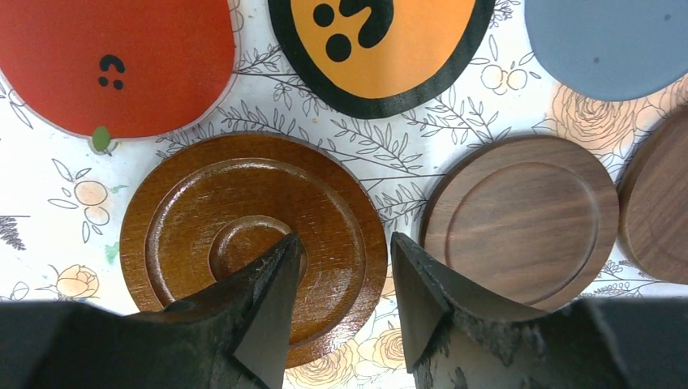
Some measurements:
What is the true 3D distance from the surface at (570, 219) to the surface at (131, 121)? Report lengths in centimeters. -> Close to 18.8 centimeters.
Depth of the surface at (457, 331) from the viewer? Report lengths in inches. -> 2.4 inches from the camera.
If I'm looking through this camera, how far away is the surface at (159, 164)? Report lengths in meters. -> Estimated at 0.135 meters.
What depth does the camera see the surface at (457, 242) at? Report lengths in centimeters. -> It's roughly 15.6 centimeters from the lens.
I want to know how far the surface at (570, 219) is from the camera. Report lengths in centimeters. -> 15.5 centimeters from the camera.
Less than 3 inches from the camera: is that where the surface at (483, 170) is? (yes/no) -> No.
